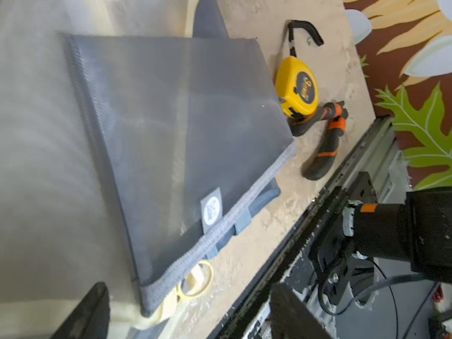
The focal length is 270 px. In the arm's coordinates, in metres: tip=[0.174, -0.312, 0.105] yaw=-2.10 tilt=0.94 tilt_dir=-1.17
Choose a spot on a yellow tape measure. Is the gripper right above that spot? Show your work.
Yellow tape measure: at (297, 92)
Spot straight below the gripper: (139, 281)
Offset right in the picture ≈ 0.196 m
Offset up in the picture ≈ 0.147 m
Picture right, in the arm's axes = (cos(yaw), sin(yaw)) = (cos(-2.10), sin(-2.10)) = (-0.505, -0.863)
Picture up, in the arm's axes = (-sin(yaw), cos(yaw)) = (0.863, -0.505)
Move = offset right · picture right + offset up · picture up = 0.196 · (-0.505, -0.863) + 0.147 · (0.863, -0.505) = (0.028, -0.243) m
Target = tip + move = (0.174, -0.312) + (0.028, -0.243) = (0.202, -0.555) m
Distance to move = √(0.028² + (-0.243)²) = 0.245 m
Lined up (within 0.02 m)? 0.245 ≥ 0.02, so no
